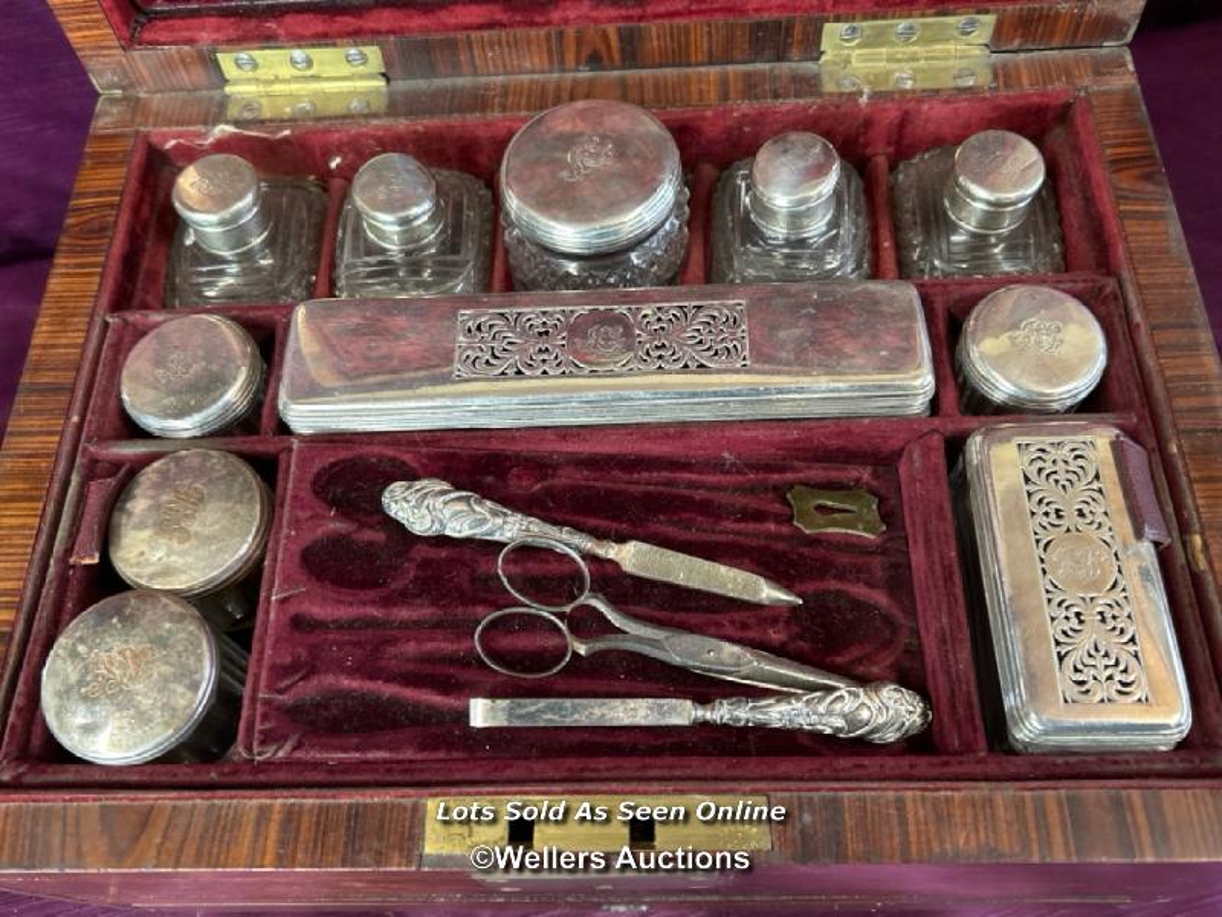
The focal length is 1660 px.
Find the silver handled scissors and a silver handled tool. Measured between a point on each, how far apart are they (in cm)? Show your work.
Silver handled scissors: at (643, 636), depth ≈ 41.7 cm
Silver handled tool: at (732, 711), depth ≈ 40.3 cm
Difference across the image ≈ 2.7 cm
Depth difference = 41.7 - 40.3 = 1.4 cm
Total distance = √(difference across the image² + depth difference²) = √(2.7² + 1.4²) = 3.0 cm
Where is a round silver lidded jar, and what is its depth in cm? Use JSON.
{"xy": [142, 683], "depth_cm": 39.9}
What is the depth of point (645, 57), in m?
0.486
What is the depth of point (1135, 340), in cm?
43.9
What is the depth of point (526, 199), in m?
0.440
